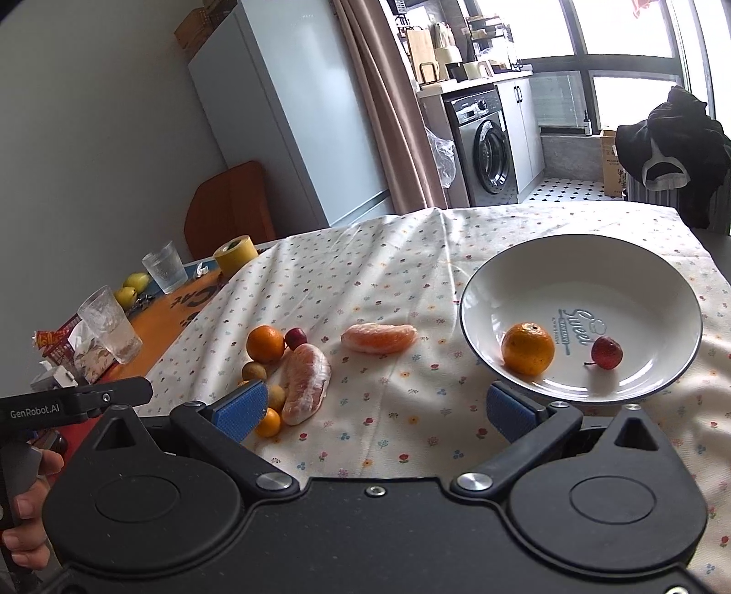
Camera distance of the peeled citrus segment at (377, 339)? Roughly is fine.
I'd estimate 0.31 metres.
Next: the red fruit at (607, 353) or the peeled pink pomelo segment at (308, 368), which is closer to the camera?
It's the red fruit.
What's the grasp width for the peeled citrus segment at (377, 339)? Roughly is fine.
About 0.03 metres.
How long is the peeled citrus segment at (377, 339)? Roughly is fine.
It measures roughly 0.07 metres.
